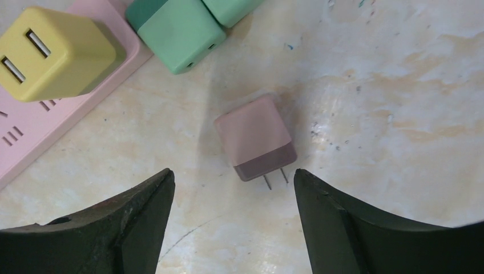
If the column index for the teal plug located at (175,25) were accidentally copied from the yellow plug located at (63,51), would it be too small or too large, with columns numbered left to right?
(A) too large
(B) too small
Answer: B
Is the pink power strip located at (36,122)'s pixel column index in the image higher than the teal plug located at (175,25)'s?
(A) no
(B) yes
Answer: A
In image coordinates where y increases downward, which object has the bigger y value: the pink power strip located at (36,122) or the teal plug located at (175,25)?
(A) the teal plug
(B) the pink power strip
Answer: B
Relative to the pink power strip located at (36,122), does the yellow plug located at (63,51) belong to the background or the foreground of the shot?
(A) the foreground
(B) the background
Answer: A
In the camera image, does the yellow plug located at (63,51) fail to be on the gripper's left?
(A) no
(B) yes
Answer: A
With depth measured from the camera, does `depth(the pink power strip located at (36,122)) < depth(the yellow plug located at (63,51))` hold?
(A) no
(B) yes
Answer: A
